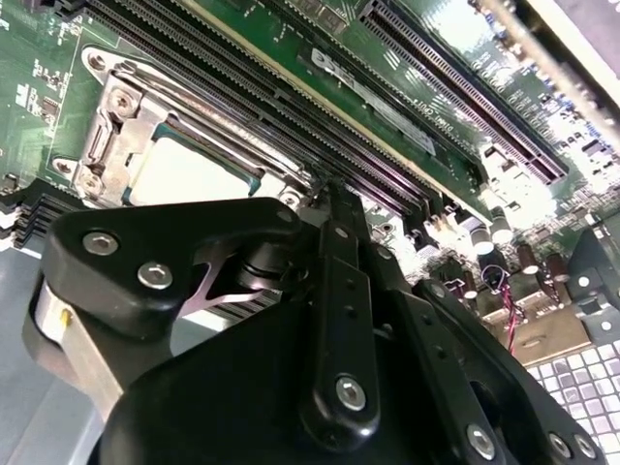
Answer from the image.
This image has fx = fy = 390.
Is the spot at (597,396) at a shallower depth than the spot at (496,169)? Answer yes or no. No
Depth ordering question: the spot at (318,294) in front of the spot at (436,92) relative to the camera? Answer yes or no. Yes
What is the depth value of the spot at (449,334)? That's 9.1 centimetres.
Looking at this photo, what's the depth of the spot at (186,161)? 14.4 centimetres, roughly.
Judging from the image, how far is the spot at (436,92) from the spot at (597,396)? Around 26.4 centimetres, point to point.
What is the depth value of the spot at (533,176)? Roughly 14.5 centimetres.
